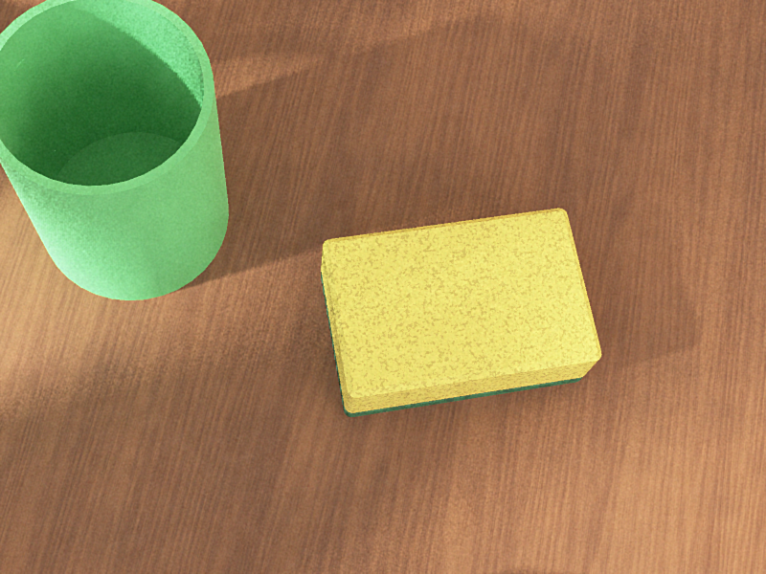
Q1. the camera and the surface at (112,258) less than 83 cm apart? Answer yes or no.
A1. Yes.

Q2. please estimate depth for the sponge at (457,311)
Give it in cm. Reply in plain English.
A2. Estimated at 41.0 cm.

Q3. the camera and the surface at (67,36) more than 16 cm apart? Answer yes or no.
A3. Yes.

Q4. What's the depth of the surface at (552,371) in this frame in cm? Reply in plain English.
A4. Its depth is about 41.4 cm.

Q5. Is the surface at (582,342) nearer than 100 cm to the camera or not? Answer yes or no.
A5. Yes.

